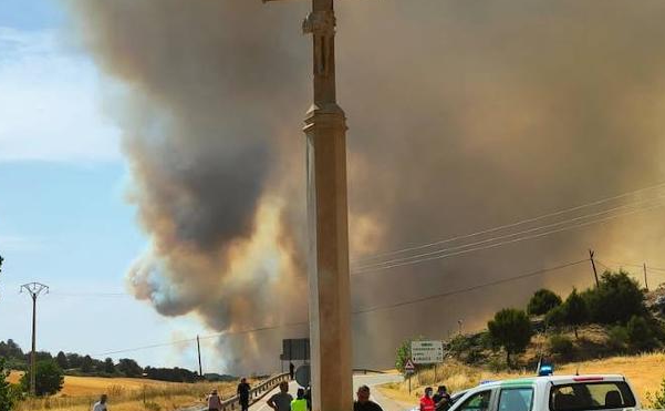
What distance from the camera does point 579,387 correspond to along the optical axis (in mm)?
12121

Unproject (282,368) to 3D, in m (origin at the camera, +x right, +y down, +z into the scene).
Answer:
(-4.07, 13.12, 74.70)

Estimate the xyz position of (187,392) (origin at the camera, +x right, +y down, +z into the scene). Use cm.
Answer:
(-1037, 1333, 6556)

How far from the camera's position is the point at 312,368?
6.47 metres

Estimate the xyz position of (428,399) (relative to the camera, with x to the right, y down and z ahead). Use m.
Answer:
(2.42, 4.93, 23.79)

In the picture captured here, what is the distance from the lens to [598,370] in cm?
5782

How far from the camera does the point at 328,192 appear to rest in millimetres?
6468

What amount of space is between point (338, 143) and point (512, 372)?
215 feet

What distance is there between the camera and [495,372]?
70974 mm

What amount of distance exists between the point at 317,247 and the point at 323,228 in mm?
140

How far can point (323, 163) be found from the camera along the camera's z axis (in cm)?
649

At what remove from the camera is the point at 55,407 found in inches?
1979

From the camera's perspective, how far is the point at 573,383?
1206 cm

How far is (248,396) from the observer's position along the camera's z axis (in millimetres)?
39776
